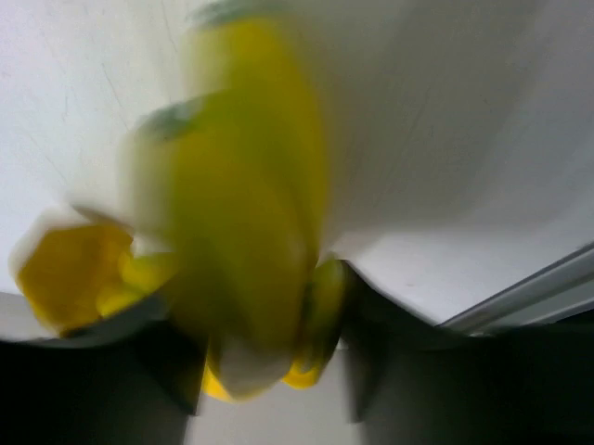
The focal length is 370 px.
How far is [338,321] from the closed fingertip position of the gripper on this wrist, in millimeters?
49

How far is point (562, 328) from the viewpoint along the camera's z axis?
34mm

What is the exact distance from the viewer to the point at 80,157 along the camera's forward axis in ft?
0.47

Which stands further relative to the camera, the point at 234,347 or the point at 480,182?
the point at 480,182

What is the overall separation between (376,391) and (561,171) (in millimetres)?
92

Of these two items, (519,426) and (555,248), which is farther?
(555,248)

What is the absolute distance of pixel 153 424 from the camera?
7.7cm

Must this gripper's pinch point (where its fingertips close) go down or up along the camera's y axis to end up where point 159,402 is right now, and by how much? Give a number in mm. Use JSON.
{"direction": "down", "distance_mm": 22}

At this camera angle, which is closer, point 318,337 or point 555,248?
point 318,337

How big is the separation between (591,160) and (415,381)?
9.6cm

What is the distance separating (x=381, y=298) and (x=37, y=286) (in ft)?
0.47

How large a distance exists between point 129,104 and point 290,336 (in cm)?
8.5

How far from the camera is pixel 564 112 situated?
0.09m

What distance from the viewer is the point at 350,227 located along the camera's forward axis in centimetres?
15.9

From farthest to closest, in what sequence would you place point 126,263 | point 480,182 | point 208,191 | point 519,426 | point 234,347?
point 126,263 → point 480,182 → point 234,347 → point 208,191 → point 519,426

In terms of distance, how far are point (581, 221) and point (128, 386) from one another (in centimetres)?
15.1

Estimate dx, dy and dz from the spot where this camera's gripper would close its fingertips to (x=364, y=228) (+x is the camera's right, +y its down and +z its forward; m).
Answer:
(0.037, -0.016, 0.008)

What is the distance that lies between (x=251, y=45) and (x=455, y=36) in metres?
0.04

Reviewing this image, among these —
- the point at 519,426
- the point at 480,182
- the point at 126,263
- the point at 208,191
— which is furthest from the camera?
the point at 126,263

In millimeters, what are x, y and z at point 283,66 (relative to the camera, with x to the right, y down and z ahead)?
(-1, -35, 78)

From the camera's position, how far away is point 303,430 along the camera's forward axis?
0.42m

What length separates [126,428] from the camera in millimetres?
69

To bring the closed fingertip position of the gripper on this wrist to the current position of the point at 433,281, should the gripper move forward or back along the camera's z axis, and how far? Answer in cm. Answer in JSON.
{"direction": "forward", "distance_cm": 4.7}

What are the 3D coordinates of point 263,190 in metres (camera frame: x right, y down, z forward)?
(-0.005, -0.007, 0.074)

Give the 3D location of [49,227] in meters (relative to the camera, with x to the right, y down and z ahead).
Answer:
(-0.108, 0.001, 0.162)

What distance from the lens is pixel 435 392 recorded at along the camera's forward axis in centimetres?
4.6

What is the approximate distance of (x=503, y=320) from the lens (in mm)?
240
